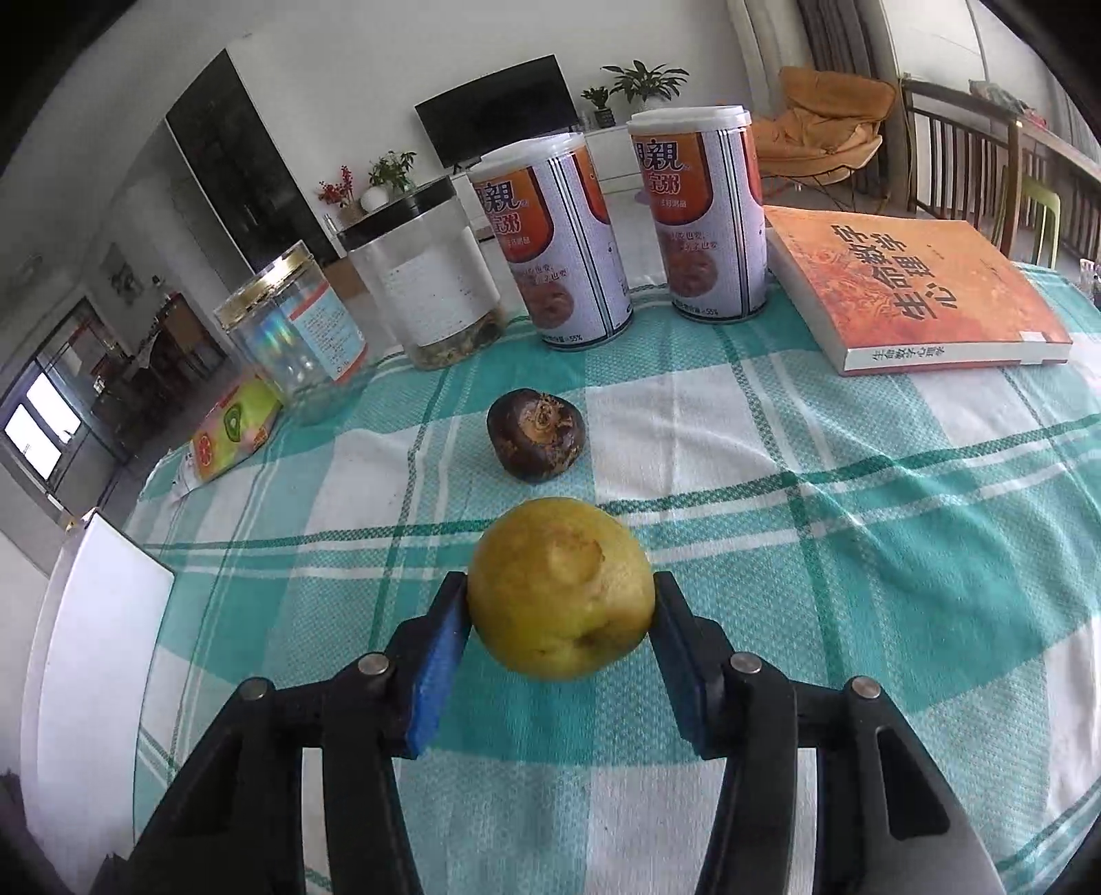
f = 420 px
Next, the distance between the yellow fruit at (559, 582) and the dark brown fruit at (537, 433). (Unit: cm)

roughly 8.7 centimeters

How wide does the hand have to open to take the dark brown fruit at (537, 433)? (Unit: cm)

It measures about 4.1 centimeters.

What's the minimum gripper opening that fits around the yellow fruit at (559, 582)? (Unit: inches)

I'd put it at 1.9 inches.

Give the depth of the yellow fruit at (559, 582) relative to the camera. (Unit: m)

Roughly 0.097 meters.

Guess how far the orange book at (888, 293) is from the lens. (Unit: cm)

It's roughly 15.7 centimeters from the lens.

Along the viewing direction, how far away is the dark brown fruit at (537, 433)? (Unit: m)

About 0.173 meters.

